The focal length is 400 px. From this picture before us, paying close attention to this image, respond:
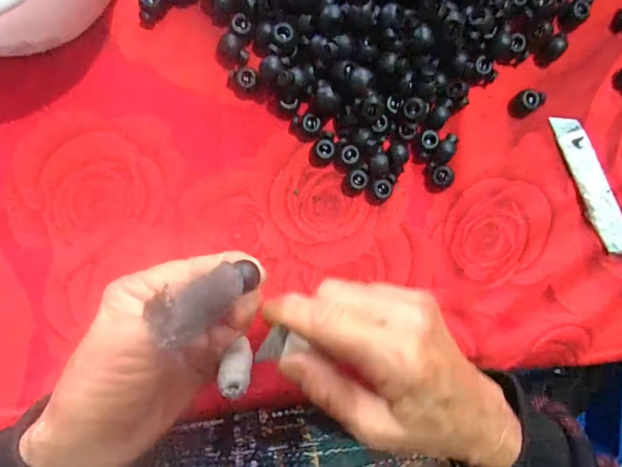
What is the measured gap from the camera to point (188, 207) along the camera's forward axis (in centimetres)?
26.7

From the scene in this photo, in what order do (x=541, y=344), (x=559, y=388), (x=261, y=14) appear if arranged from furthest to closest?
(x=559, y=388)
(x=541, y=344)
(x=261, y=14)

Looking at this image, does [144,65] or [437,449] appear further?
[144,65]

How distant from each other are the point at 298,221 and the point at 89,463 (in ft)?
0.558

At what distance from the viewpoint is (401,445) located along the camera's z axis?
0.188 metres

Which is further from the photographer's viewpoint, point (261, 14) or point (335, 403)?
point (261, 14)

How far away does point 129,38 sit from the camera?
260mm

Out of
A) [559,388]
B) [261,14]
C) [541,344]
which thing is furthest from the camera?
[559,388]

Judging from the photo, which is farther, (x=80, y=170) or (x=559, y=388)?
(x=559, y=388)

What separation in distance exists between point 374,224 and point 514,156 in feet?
0.346

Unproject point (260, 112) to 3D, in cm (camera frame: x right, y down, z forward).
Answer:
(-3.3, -7.9, 26.6)

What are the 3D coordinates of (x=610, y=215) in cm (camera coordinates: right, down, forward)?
(20.3, -1.2, 26.3)

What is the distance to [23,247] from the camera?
0.260 metres

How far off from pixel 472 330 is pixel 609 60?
0.206 metres

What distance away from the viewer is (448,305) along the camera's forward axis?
0.272 metres

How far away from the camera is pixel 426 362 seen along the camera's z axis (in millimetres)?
180

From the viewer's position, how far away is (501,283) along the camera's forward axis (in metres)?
0.269

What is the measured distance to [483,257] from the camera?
267mm

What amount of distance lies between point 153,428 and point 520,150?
0.277m

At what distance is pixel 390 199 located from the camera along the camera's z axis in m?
0.272

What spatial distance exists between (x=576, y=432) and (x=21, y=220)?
36.1 centimetres

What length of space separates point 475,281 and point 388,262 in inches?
2.39

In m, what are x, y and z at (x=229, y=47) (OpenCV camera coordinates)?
(-0.050, -0.115, 0.254)
